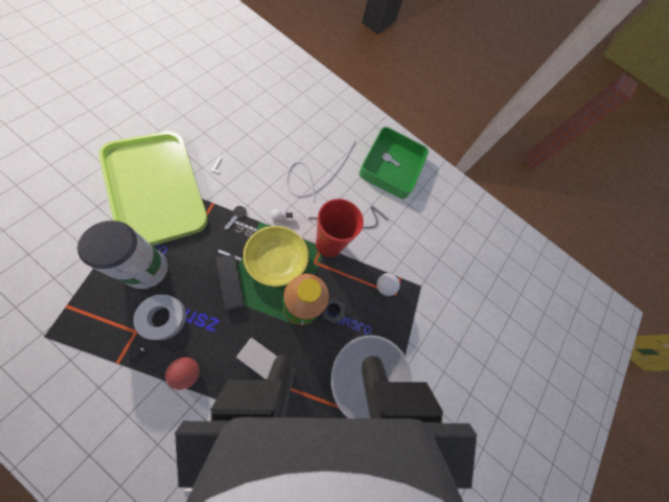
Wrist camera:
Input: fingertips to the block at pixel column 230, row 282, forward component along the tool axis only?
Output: 330 mm.
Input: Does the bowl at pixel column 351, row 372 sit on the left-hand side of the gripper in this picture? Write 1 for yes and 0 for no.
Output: 0
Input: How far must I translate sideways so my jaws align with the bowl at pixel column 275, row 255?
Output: 98 mm left.
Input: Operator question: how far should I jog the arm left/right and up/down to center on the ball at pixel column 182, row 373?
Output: 203 mm left / 144 mm down.
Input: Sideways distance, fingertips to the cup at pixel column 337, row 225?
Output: 13 mm right.
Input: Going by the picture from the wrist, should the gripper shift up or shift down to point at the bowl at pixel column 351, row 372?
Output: Down.
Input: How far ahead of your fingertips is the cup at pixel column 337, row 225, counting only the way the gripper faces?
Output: 391 mm.
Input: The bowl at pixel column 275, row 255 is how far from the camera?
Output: 518 mm.
